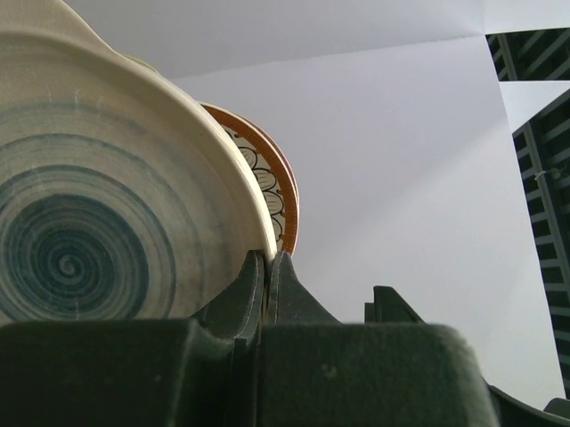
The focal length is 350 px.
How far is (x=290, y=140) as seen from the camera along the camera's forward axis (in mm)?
688

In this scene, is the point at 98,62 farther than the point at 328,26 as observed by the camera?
No

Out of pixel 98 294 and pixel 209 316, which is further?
pixel 98 294

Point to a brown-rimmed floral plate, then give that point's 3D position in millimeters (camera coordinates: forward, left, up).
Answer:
[272, 191], at (322, 13, 24)

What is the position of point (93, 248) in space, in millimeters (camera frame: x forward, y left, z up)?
(161, 90, -14)

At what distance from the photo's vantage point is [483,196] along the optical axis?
0.645 meters

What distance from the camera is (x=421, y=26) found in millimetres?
665

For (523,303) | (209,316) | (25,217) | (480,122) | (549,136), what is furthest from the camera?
(549,136)

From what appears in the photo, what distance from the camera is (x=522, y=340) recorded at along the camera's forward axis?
0.601 m

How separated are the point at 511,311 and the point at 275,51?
2.156ft

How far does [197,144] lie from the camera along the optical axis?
0.474ft

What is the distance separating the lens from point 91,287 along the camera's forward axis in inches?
6.52

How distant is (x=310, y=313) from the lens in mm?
83

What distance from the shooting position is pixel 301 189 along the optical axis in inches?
26.35

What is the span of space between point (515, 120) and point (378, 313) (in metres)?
1.045

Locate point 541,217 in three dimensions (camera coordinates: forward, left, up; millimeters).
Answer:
(2284, -1681, 1)

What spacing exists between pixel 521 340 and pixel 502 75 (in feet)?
8.512

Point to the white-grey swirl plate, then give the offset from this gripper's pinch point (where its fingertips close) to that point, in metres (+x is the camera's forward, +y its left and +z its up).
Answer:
[81, 241], offset (0.011, 0.089, 0.008)

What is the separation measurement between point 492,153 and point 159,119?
0.683 meters
